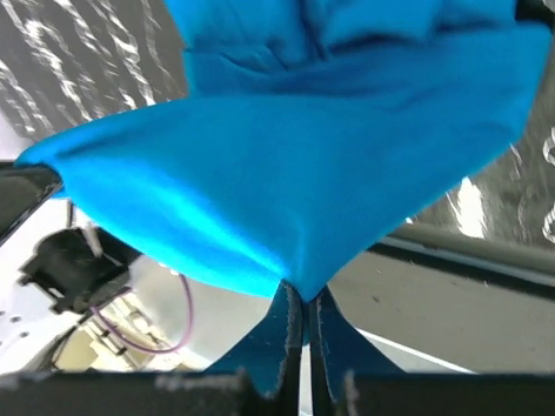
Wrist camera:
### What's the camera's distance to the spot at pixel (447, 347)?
38.9 cm

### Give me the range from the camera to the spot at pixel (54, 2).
42.1 cm

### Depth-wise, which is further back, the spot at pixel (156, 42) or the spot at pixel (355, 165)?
The spot at pixel (156, 42)

